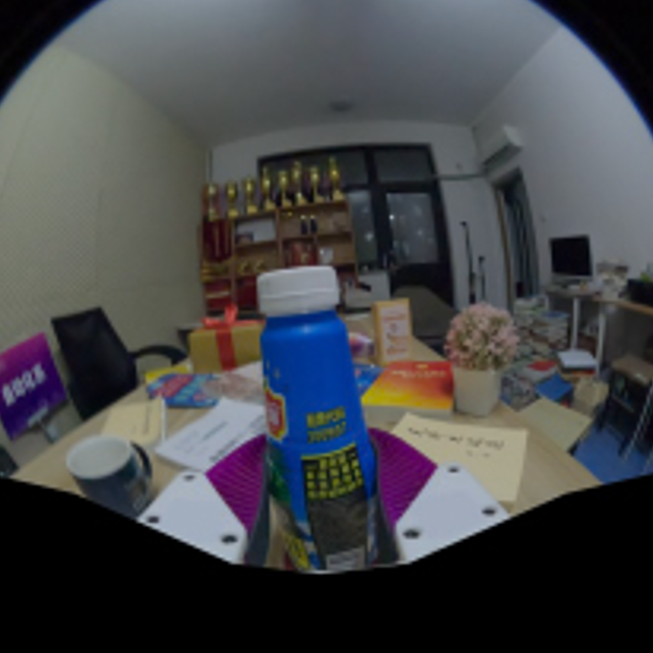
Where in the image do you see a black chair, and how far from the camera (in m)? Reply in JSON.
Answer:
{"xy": [96, 356], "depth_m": 1.130}

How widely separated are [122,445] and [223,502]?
20.0 centimetres

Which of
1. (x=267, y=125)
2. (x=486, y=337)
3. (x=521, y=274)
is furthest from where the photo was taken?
(x=521, y=274)

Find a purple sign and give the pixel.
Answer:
(23,381)

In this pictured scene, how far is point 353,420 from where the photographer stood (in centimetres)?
10.5

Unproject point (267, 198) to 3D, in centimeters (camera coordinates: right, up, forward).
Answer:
(-67.4, 148.3, 291.3)

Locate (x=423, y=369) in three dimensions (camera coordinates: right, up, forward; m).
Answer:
(0.195, -0.086, 0.531)

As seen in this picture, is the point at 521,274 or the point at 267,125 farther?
the point at 521,274

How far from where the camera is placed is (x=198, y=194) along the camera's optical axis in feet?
9.360

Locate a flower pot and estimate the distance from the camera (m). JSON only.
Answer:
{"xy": [480, 353], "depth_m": 0.337}

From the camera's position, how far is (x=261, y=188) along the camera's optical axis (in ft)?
9.624

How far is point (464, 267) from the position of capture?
3206 mm

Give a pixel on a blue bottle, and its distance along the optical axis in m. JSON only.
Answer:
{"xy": [315, 413], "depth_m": 0.099}

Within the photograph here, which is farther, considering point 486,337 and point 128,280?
point 128,280

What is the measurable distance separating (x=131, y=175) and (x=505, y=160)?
4.013 meters

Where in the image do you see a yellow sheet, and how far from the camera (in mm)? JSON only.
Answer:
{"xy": [470, 451], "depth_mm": 267}

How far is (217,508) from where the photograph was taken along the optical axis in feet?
0.233

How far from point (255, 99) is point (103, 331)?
265.4 cm

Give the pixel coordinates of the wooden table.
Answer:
[543, 464]

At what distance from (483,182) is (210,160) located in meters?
3.766

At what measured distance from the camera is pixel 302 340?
0.099m

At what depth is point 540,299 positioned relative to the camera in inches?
70.08

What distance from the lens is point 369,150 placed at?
3017 mm
